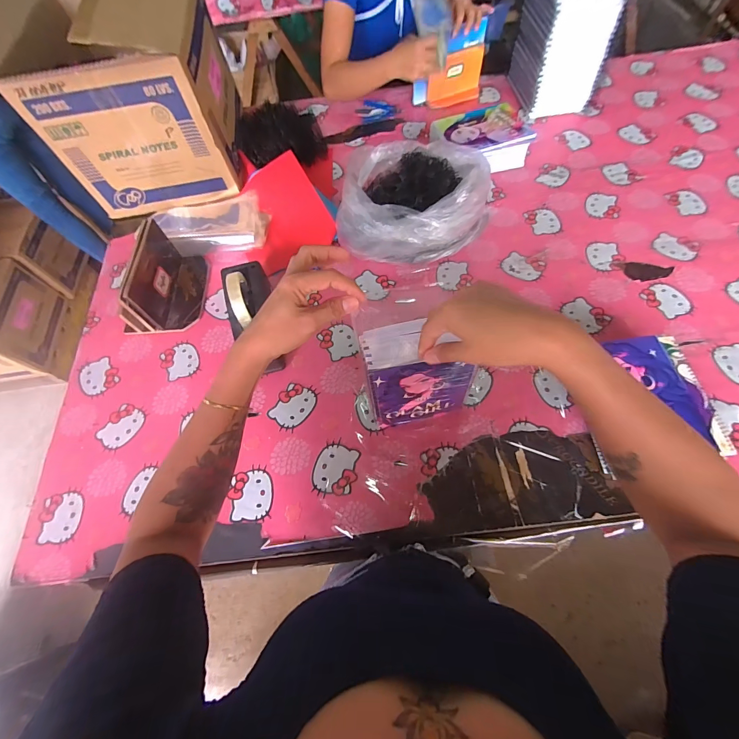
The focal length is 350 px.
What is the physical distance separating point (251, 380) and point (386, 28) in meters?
1.246

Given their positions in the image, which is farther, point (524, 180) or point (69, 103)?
point (524, 180)

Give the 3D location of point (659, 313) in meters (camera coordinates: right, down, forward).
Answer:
(0.557, -0.108, 0.678)

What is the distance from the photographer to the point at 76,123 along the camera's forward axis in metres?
0.722

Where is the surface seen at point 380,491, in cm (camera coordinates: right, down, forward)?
(1.8, 19.7, 56.7)

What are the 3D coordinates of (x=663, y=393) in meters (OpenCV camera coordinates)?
(0.457, 0.038, 0.547)

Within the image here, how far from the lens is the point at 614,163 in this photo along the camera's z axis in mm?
885

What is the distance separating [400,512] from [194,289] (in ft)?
2.072

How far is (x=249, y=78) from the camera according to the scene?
2.002m

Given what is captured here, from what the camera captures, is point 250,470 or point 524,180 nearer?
point 250,470

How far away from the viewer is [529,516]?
535mm

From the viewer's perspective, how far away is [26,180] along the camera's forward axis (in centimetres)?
149.7

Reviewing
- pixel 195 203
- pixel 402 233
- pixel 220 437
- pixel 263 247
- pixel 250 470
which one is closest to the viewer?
pixel 220 437

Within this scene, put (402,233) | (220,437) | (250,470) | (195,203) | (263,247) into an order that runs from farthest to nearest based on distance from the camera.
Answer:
(195,203) > (263,247) > (402,233) > (250,470) > (220,437)

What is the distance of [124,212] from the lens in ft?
2.946

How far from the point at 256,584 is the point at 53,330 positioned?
5.194ft

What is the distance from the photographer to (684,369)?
1.879 ft

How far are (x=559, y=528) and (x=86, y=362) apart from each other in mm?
916

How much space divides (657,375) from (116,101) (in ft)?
3.620

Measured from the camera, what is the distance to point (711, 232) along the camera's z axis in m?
0.754

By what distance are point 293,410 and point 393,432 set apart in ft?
0.606

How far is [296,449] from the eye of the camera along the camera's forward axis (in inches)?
23.89

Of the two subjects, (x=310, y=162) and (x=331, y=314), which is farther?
(x=310, y=162)
